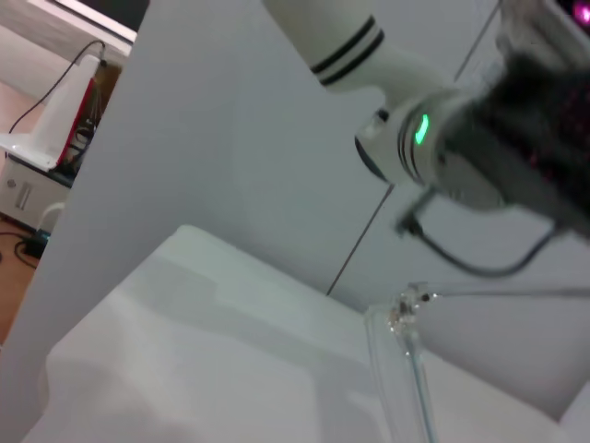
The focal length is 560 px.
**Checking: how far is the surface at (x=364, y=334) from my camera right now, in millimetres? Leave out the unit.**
726

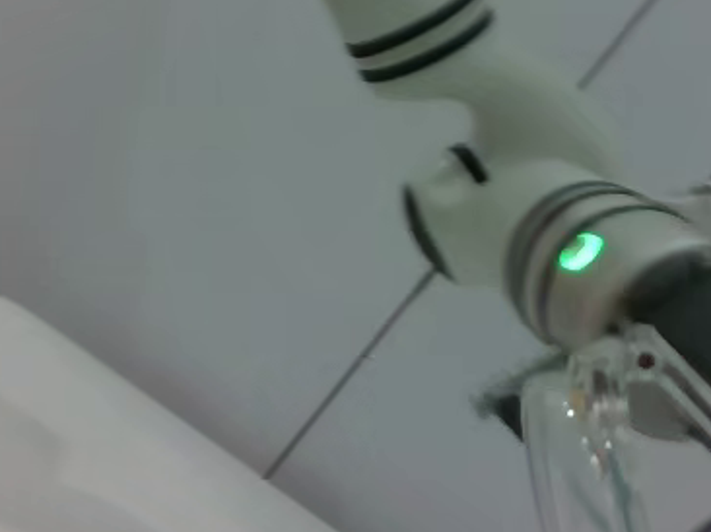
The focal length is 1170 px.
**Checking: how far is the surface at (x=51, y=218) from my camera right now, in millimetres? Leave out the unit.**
772

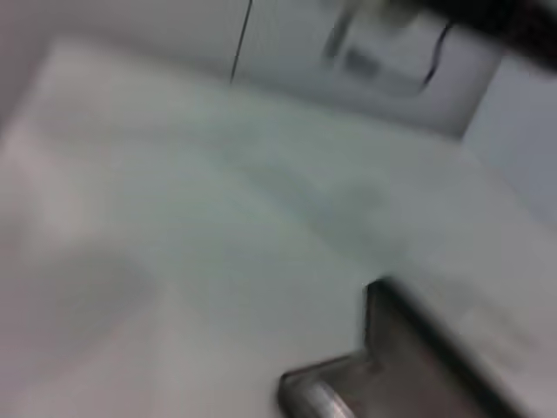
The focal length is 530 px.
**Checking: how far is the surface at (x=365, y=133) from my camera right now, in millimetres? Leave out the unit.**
679

